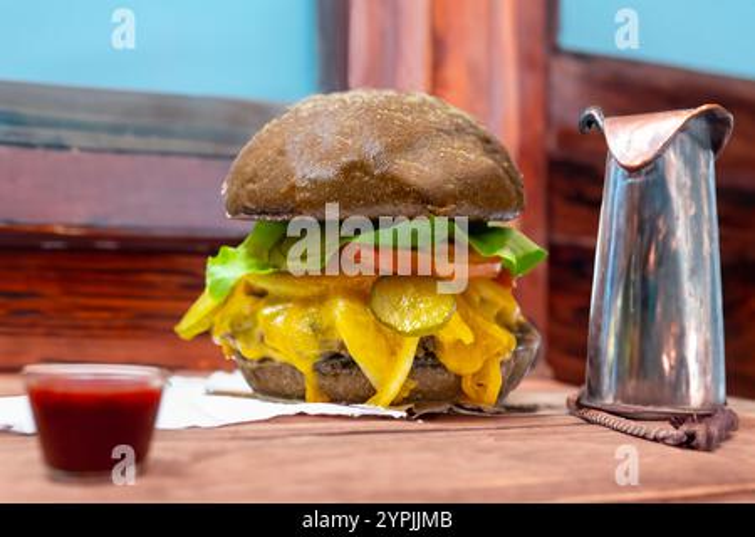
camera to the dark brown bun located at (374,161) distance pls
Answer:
approx. 0.543 metres
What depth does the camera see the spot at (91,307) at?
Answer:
approx. 0.716 metres
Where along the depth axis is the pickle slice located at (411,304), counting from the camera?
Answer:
approx. 0.538 metres
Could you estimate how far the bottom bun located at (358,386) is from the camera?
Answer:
approx. 0.549 metres
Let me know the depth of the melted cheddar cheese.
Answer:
approx. 0.540 metres
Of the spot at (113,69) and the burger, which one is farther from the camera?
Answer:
the spot at (113,69)
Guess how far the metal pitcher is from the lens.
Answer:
approx. 0.539 metres
